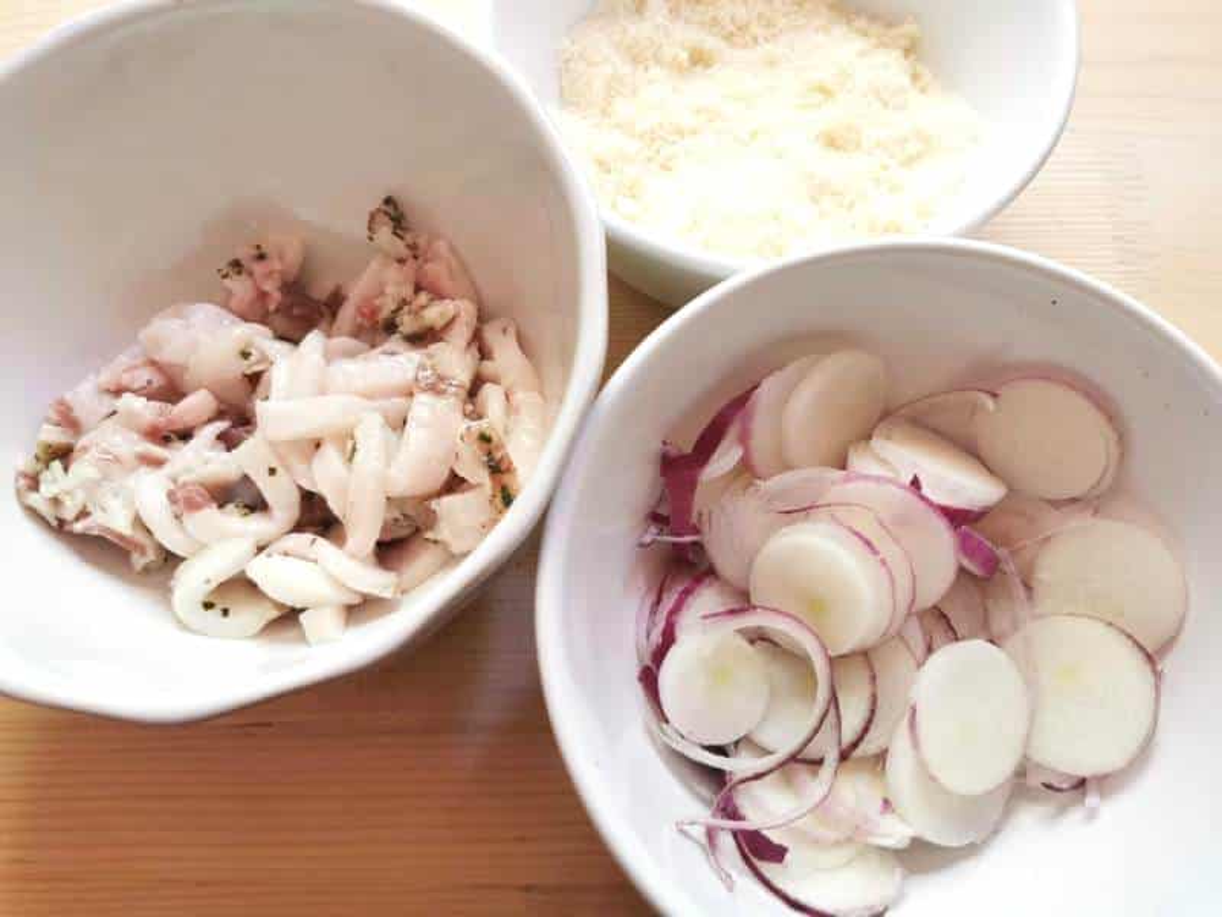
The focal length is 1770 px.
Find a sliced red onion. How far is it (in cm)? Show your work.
Pixel: (817, 706)
Edges: (701, 823), (792, 615)
Span in pixels = √((792 − 701)² + (823 − 615)²) = 227 px
True span ≈ 4.8 cm
Depth = focal length × true span ÷ span in pixels = 1770 × 4.8 ÷ 227 = 37.4 cm
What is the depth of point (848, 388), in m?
0.393
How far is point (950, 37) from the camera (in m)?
0.481
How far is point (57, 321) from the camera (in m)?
0.410
